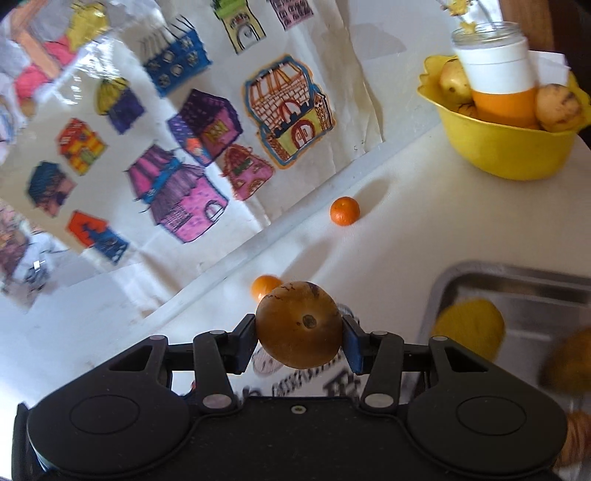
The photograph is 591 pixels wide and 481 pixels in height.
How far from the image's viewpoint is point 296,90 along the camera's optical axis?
239mm

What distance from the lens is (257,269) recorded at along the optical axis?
33.5 cm

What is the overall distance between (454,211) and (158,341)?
0.931ft

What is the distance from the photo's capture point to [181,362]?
87 mm

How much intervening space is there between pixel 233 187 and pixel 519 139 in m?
0.28

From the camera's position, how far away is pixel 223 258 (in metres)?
0.33

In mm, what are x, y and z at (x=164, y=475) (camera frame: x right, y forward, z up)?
(-24, 33, -39)

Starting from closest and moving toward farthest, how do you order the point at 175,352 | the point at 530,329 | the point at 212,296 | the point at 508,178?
the point at 175,352 → the point at 530,329 → the point at 508,178 → the point at 212,296

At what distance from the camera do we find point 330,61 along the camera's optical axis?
0.756 ft

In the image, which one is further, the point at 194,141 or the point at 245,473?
the point at 194,141

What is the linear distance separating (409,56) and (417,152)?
0.13 meters

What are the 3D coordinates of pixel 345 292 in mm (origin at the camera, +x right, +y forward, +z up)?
(47, 269, -37)

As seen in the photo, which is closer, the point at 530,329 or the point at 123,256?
the point at 530,329

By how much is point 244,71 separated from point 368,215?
7.98 inches

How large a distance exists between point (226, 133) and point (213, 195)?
0.07 metres

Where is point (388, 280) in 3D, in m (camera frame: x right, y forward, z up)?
(0.086, 0.255, -0.024)

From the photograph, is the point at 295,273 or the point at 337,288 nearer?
the point at 337,288

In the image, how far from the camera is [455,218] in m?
0.25

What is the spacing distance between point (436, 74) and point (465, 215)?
0.18 m

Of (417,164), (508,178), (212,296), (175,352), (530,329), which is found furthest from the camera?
(212,296)

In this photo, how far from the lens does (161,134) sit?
21.3cm

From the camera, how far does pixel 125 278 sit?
0.29 m

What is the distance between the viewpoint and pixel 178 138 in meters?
0.22
